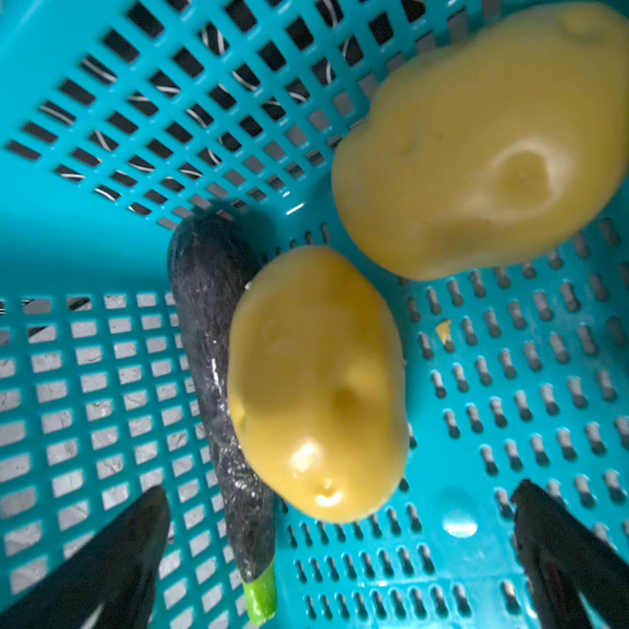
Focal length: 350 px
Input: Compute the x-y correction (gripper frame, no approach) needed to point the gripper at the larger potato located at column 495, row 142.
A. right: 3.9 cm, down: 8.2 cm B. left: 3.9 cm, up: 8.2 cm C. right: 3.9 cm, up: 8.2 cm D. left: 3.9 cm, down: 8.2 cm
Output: C
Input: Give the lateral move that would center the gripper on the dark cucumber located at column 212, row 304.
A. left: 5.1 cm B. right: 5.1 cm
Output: A
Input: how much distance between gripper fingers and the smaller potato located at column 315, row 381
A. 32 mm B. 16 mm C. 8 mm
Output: A
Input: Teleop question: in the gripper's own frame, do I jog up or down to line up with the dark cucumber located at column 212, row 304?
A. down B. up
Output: B
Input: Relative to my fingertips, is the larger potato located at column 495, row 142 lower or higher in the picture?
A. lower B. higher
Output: B
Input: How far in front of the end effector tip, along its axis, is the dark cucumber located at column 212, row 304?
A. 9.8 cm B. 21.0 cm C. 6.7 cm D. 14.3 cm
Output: C
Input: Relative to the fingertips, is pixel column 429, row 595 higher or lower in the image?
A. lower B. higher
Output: A
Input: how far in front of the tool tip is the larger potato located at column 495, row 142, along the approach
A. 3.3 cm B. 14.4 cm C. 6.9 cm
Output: A
